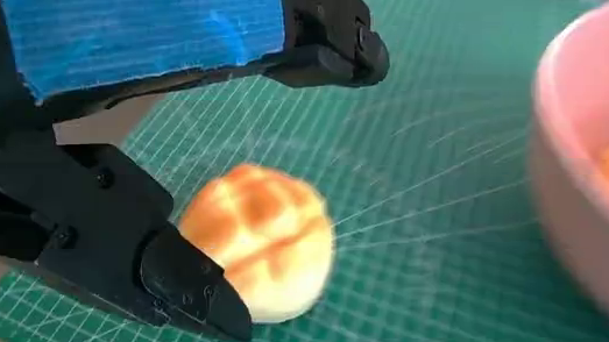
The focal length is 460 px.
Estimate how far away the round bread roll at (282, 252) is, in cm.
21.0
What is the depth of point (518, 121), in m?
0.311
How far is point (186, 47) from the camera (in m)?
0.073
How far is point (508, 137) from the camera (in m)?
0.301
